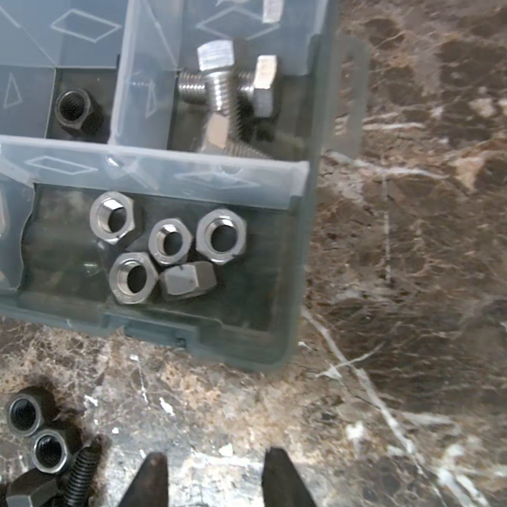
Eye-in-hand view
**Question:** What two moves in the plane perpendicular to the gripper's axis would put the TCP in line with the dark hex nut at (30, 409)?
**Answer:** Left 0.099 metres and down 0.056 metres

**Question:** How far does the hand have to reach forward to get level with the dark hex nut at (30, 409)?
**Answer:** 0.073 metres

